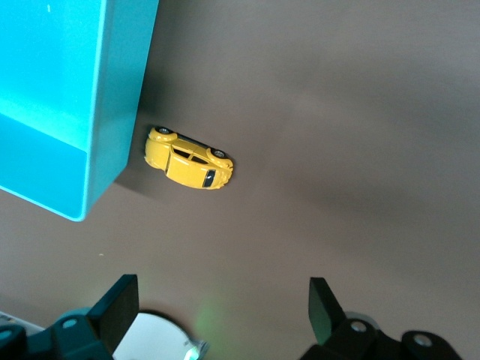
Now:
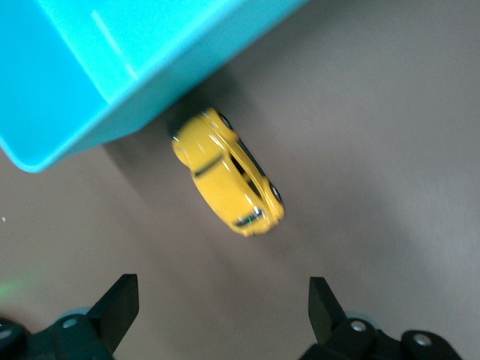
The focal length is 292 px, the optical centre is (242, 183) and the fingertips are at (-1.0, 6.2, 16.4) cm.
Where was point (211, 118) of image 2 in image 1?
[152, 135]
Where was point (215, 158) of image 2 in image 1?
[168, 156]
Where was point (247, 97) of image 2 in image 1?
[167, 108]
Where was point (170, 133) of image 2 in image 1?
[143, 155]
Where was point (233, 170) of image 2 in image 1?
[180, 158]
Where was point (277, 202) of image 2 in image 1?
[222, 159]
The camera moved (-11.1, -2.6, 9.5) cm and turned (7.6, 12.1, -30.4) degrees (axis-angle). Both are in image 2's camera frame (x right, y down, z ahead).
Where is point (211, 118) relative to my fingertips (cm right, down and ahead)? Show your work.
In image 1: (152, 135)
Lens distortion: small
Without the rotation = (152, 135) rotated by (-7.6, -12.1, 30.4) degrees = (115, 113)
Parallax in x = 115 - 211 = -96 px
Pixels from centre = 115 - 242 = -127 px
Depth = (focal length * move right - pixels from centre * move ahead) / parallax = (292 * (-11.1) - (-127) * 9.5) / (-96) = (-3241.2 - (-1206.5)) / (-96) = -2034.7 / (-96) = 21.2 cm
Right of the camera = (x - centre x) * depth / focal length = (211 - 242) * 21.2 / 292 = -2.3 cm
Down from the camera = (y - centre y) * depth / focal length = (118 - 183) * 21.2 / 292 = -4.7 cm
Offset = (right, down, depth) - fingertips = (-2.3, -4.7, 21.2) - (-1.0, 6.2, 16.4) = (-1.3, -10.9, 4.8) cm
Would the fingertips close on that exact spot? no
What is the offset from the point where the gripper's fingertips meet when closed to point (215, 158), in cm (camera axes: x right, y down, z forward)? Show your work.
In image 1: (168, 156)
Lens distortion: small
Without the rotation = (168, 156) rotated by (-7.6, -12.1, 30.4) degrees = (118, 140)
Parallax in x = 118 - 215 = -97 px
Pixels from centre = 118 - 242 = -124 px
Depth = (focal length * move right - pixels from centre * move ahead) / parallax = (292 * (-11.1) - (-124) * 9.5) / (-97) = (-3241.2 - (-1178)) / (-97) = -2063.2 / (-97) = 21.3 cm
Right of the camera = (x - centre x) * depth / focal length = (215 - 242) * 21.3 / 292 = -2.0 cm
Down from the camera = (y - centre y) * depth / focal length = (158 - 183) * 21.3 / 292 = -1.8 cm
Offset = (right, down, depth) - fingertips = (-2.0, -1.8, 21.3) - (-1.0, 6.2, 16.4) = (-1.0, -8.0, 4.9) cm
Would the fingertips close on that exact spot? no
